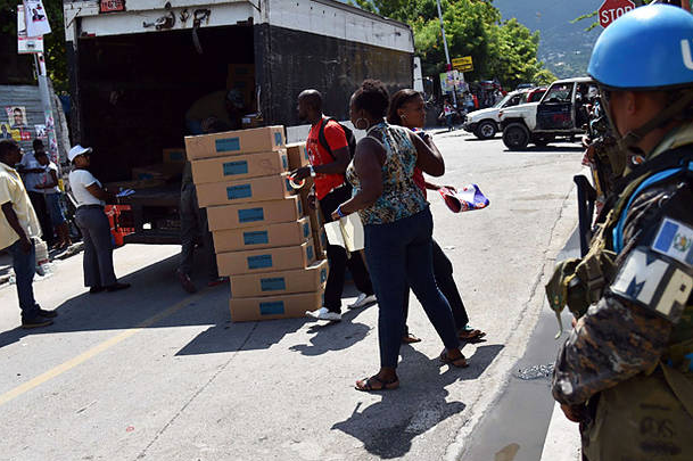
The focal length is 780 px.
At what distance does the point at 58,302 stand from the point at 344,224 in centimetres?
436

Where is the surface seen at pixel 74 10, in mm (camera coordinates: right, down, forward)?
(-3107, -2508, 8860)

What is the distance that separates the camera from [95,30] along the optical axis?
8875 mm

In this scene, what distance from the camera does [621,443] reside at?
1892 millimetres

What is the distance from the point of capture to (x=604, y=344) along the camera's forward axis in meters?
1.81

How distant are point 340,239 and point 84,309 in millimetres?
3617

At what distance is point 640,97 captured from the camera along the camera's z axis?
1969 millimetres

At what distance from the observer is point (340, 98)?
10.6 m

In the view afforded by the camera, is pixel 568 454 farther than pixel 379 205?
No

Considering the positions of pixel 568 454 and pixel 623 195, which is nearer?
pixel 623 195

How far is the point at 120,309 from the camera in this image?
8383 millimetres

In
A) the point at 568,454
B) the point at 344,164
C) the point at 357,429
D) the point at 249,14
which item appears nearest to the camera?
the point at 568,454

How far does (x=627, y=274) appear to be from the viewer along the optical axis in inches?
69.6

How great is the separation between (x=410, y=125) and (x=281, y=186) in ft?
6.14

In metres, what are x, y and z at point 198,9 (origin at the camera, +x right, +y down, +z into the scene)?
(-1.62, -2.42, 8.55)

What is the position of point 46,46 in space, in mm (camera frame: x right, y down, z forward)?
(-7403, -4542, 19096)

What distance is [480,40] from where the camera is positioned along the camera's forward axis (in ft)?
176

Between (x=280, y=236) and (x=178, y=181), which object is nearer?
(x=280, y=236)

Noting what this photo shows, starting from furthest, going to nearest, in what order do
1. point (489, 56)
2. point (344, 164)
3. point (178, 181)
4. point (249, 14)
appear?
point (489, 56) > point (178, 181) > point (249, 14) > point (344, 164)

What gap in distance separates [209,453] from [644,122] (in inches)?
129

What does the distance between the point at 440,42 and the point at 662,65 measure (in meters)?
51.0

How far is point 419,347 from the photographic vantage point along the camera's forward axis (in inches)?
229

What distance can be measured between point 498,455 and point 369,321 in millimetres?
2632
